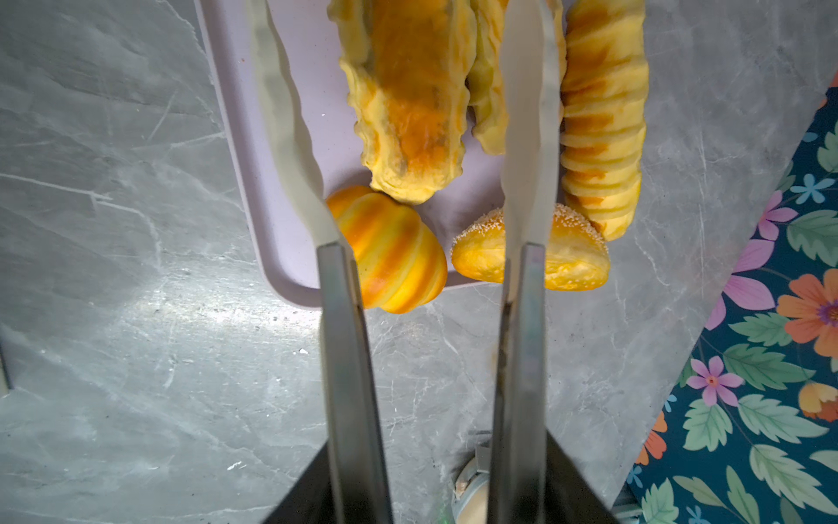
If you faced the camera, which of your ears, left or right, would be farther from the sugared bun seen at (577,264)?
right
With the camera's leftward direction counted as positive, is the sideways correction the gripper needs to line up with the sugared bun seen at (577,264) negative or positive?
negative
